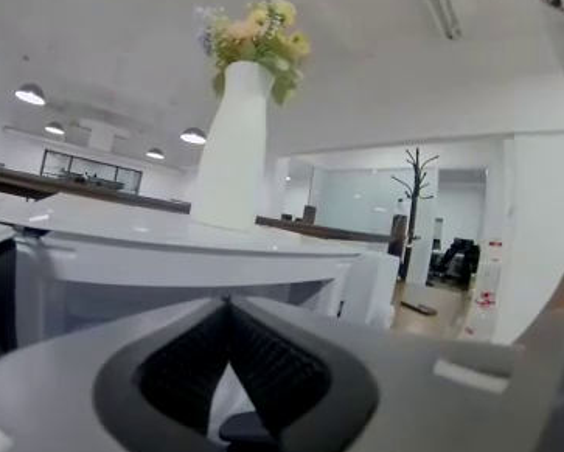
Please compare the spot at [235, 226] and the spot at [173, 79] and say which is nearer to the camera.
a. the spot at [173, 79] b. the spot at [235, 226]
b.
What's nearer the camera in this picture, the spot at [316, 59] or the spot at [274, 115]?
a. the spot at [274, 115] b. the spot at [316, 59]
b.
How far away from the viewer does the spot at [56, 34] sit?
a. 2.8 meters b. 1.6 meters c. 4.7 meters d. 7.9 meters
b.
Guess how far the spot at [48, 86] is from the lens.
a. 2.6 meters b. 0.8 meters c. 1.5 meters d. 0.5 meters
a.
Estimate depth: the spot at [372, 67].
a. 1.4 meters b. 2.9 meters
b.
How long would a straight line from the spot at [372, 67] to the spot at [48, 86] be?
a. 9.7 meters b. 3.6 meters c. 5.9 meters
c.
